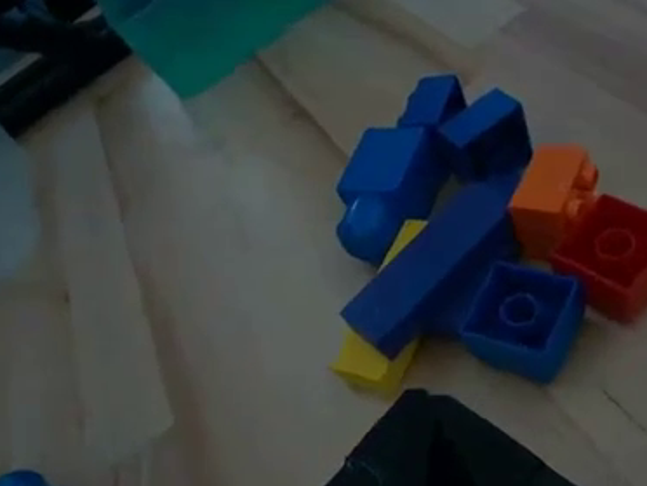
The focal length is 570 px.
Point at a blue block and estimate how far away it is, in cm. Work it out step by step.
Position in the image: (522, 323)
Endpoints: (504, 369), (543, 271)
Size in the image = √((543 − 504)² + (369 − 271)²) = 105 px
Actual size ≈ 3.6 cm
Distance from the camera = focal length × actual size / size in the image = 570 × 3.6 / 105 = 19.5 cm
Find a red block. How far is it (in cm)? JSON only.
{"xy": [623, 246], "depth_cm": 19.4}
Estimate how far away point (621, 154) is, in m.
0.239
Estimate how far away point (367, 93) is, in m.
0.336
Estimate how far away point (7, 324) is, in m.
0.354
